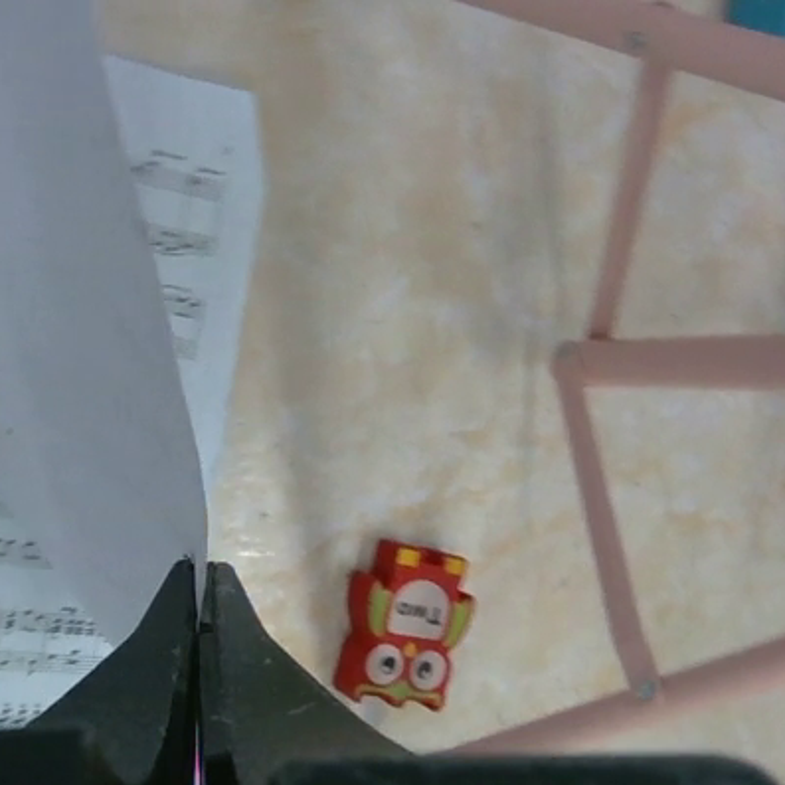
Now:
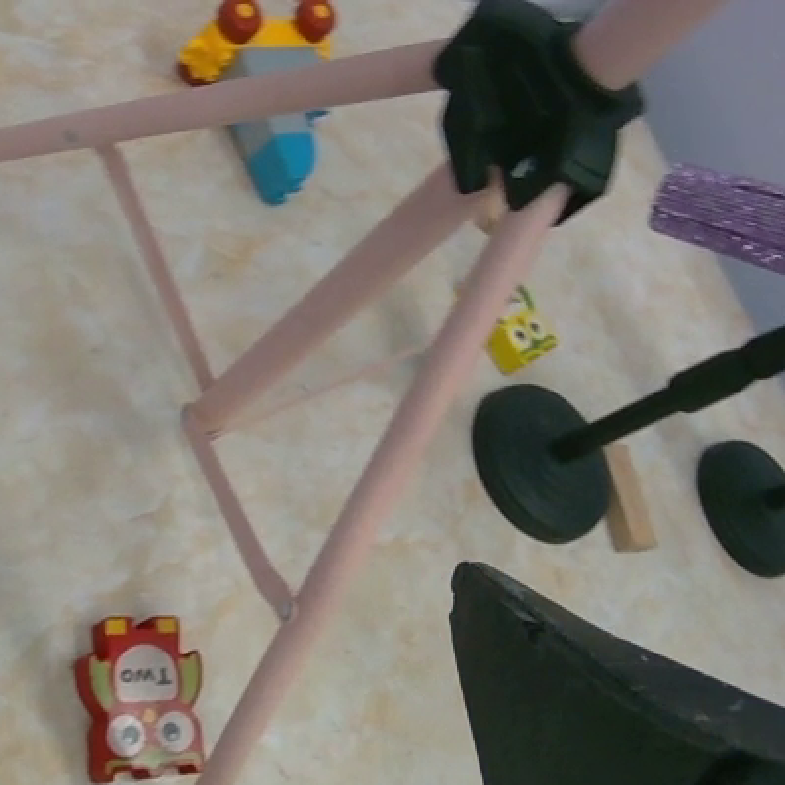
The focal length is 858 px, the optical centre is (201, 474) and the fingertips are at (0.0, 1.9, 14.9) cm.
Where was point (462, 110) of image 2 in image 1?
out of view
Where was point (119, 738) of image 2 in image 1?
[377, 665]
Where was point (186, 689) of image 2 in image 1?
[452, 633]
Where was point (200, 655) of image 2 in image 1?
[473, 600]
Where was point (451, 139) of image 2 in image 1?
out of view
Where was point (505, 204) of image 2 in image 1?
out of view
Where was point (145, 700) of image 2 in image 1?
[411, 635]
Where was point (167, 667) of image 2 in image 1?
[441, 608]
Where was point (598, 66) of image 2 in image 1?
out of view
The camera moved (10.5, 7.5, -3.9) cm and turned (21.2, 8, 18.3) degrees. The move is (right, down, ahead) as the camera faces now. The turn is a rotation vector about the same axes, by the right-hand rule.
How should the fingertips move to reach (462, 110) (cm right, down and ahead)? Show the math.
Match in image 1: out of view, so can't triangulate
Estimated depth ≈ 21.9 cm
Right of the camera = (x - centre x) * depth / focal length = (462 - 201) * 21.9 / 858 = 6.7 cm
Down from the camera = (y - centre y) * depth / focal length = (110 - 474) * 21.9 / 858 = -9.3 cm
Offset = (right, down, depth) - fingertips = (6.7, -9.3, 21.9) - (0.0, 1.9, 14.9) = (6.7, -11.2, 7.0) cm
Between the fingers? no
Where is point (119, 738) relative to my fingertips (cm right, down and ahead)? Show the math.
Match in image 1: (377, 665)
Lens distortion: small
Without the rotation = (377, 665) rotated by (-21.2, -8, -18.3) degrees = (385, 971)
Shift in x = 385 - 119 = 266 px
Pixels from centre = 385 - 201 = 184 px
Depth = (focal length * move right - pixels from centre * move ahead) / shift = (858 * 10.5 - 184 * (-3.9)) / 266 = (9009 - (-717.6)) / 266 = 9726.6 / 266 = 36.6 cm
Right of the camera = (x - centre x) * depth / focal length = (119 - 201) * 36.6 / 858 = -3.5 cm
Down from the camera = (y - centre y) * depth / focal length = (738 - 474) * 36.6 / 858 = 11.3 cm
Offset = (right, down, depth) - fingertips = (-3.5, 11.3, 36.6) - (0.0, 1.9, 14.9) = (-3.5, 9.4, 21.7) cm
Between the fingers? no
